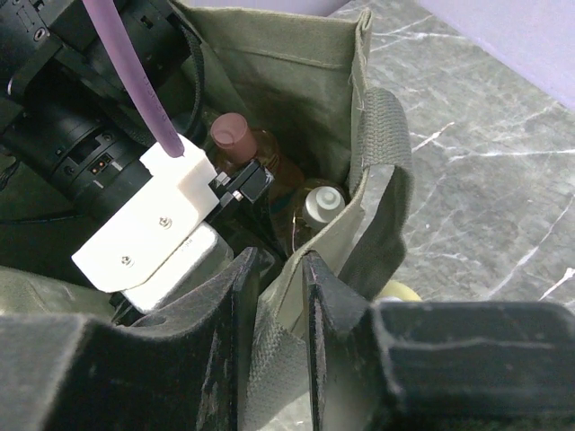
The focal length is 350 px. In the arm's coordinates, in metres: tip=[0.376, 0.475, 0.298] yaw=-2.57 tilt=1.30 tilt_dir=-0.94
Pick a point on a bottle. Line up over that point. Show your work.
Bottle: at (240, 144)
Going straight down, the gripper lands at: (338, 324)
Gap right in the image ≈ -0.056 m
Gap up in the image ≈ 0.117 m
Image right, in the arm's axes = (cos(yaw), sin(yaw)) = (cos(-2.57), sin(-2.57)) = (-0.841, -0.541)
Image up, in the arm's axes = (-sin(yaw), cos(yaw)) = (0.541, -0.841)
Move = gap right × image right + gap up × image up = -0.056 × (-0.841, -0.541) + 0.117 × (0.541, -0.841) = (0.110, -0.068) m
Goal = tip + move = (0.376, 0.475) + (0.110, -0.068) = (0.486, 0.407) m
Length of the move = √(0.110² + (-0.068)²) = 0.129 m
Lined up to begin with (within 0.02 m)? 0.129 ≥ 0.02, so no
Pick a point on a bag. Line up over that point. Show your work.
Bag: at (286, 71)
Going straight down, the gripper lands at: (338, 324)
Gap right in the image ≈ -0.008 m
Gap up in the image ≈ 0.130 m
Image right, in the arm's axes = (cos(yaw), sin(yaw)) = (cos(-2.57), sin(-2.57)) = (-0.841, -0.541)
Image up, in the arm's axes = (-sin(yaw), cos(yaw)) = (0.541, -0.841)
Move = gap right × image right + gap up × image up = -0.008 × (-0.841, -0.541) + 0.130 × (0.541, -0.841) = (0.077, -0.105) m
Goal = tip + move = (0.376, 0.475) + (0.077, -0.105) = (0.453, 0.370) m
Length of the move = √(0.077² + (-0.105)²) = 0.130 m
Lined up to begin with (within 0.02 m)? 0.130 ≥ 0.02, so no
